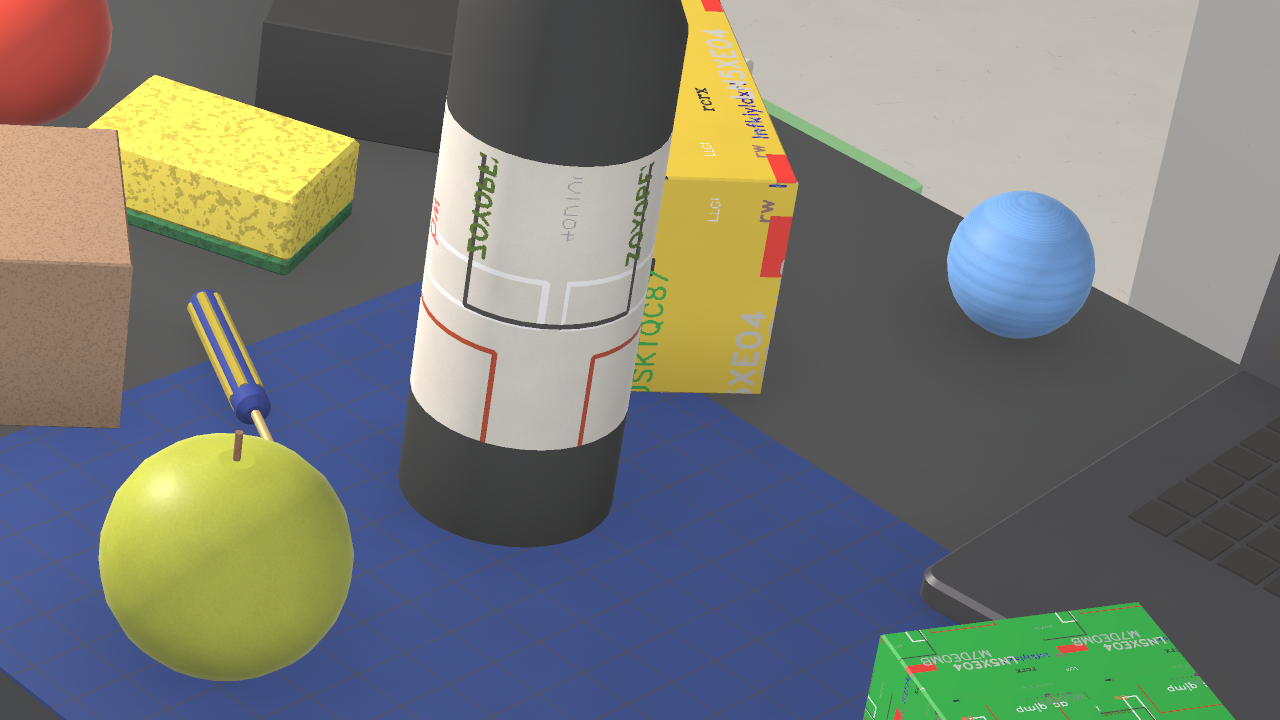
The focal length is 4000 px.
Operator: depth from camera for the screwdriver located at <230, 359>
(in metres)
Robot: 1.43 meters
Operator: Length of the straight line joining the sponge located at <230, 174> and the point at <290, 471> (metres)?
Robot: 0.27 meters
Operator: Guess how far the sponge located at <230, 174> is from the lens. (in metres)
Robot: 1.50 meters
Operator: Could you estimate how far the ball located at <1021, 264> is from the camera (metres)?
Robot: 1.51 meters
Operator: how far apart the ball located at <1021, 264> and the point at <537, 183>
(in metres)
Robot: 0.28 meters
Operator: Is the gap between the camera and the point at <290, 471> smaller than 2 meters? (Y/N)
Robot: Y
